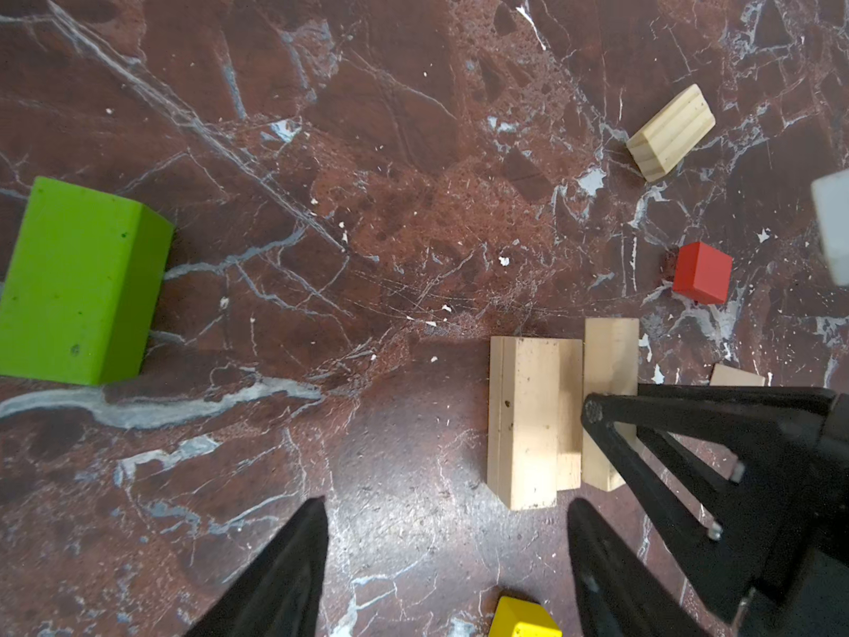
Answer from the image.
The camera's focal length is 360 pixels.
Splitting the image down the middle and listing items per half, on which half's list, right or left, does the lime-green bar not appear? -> right
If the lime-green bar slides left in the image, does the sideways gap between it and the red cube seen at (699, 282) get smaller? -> no
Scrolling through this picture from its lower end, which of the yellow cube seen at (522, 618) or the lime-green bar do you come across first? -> the yellow cube
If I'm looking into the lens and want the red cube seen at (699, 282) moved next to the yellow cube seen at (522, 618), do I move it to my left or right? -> right
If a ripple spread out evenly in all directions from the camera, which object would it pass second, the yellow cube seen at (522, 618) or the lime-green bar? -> the yellow cube
